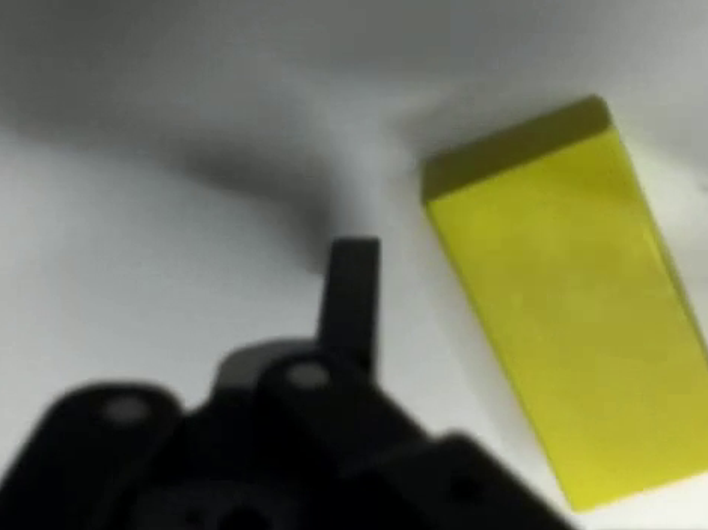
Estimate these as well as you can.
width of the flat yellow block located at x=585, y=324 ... 3 centimetres
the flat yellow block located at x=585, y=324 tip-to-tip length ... 6 centimetres
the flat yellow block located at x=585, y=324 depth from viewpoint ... 16 centimetres
